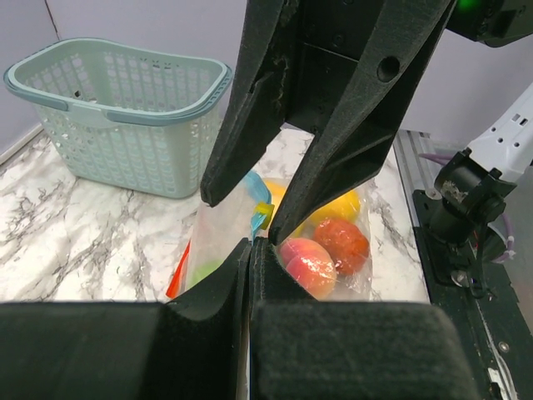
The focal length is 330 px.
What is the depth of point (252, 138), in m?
0.156
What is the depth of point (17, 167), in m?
0.560
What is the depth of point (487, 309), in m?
0.442
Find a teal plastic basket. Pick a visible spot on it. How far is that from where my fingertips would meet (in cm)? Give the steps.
Where the fingertips would meet: at (253, 245), depth ≈ 14.9 cm
Teal plastic basket: at (128, 114), depth ≈ 40.5 cm
Forward = object depth − fingertip depth = 40.5 − 14.9 = 25.6 cm
Right of the fingertips ≈ -16.9 cm
Down from the fingertips ≈ -13.0 cm
Straight-line distance = √(forward² + right² + down²) = √(25.6² + (-16.9)² + (-13.0)²) = 33.3 cm
